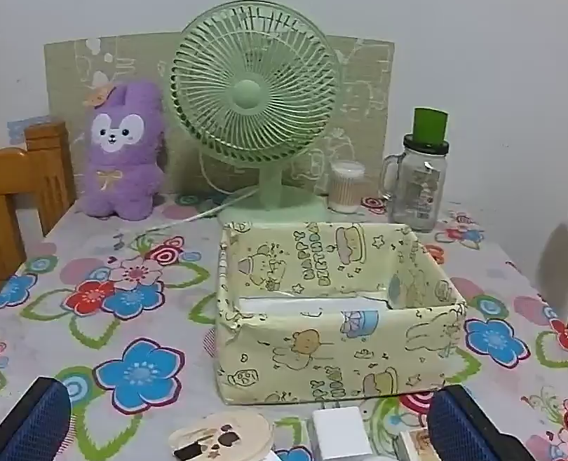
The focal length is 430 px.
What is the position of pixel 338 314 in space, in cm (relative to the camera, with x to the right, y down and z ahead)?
(3.9, 6.0, 30.2)

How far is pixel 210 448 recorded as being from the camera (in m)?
0.27

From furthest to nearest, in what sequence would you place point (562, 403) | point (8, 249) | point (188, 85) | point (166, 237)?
point (8, 249) > point (166, 237) > point (188, 85) > point (562, 403)

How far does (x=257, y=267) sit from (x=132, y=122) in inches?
13.56

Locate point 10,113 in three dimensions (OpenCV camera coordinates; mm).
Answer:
(-495, -226, 656)

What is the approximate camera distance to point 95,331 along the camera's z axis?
16.19 inches

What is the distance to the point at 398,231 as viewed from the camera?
44.9 centimetres

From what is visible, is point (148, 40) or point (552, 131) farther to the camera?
point (552, 131)

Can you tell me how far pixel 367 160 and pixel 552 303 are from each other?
2.137 feet

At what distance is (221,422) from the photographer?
307 mm

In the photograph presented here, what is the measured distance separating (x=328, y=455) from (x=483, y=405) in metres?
0.17

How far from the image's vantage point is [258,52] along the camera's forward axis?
1.523 ft

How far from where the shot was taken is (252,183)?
759mm

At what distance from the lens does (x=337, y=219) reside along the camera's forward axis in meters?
0.69

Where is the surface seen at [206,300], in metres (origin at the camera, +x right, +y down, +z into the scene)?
(-0.087, 0.079, 0.475)

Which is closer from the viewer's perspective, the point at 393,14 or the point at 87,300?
the point at 87,300

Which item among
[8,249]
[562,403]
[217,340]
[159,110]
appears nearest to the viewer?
[217,340]

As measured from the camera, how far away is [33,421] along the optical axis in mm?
79

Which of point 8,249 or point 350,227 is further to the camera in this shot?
point 8,249

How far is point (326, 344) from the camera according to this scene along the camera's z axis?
1.005 feet

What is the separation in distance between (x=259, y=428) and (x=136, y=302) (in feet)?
0.78

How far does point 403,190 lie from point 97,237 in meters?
0.47
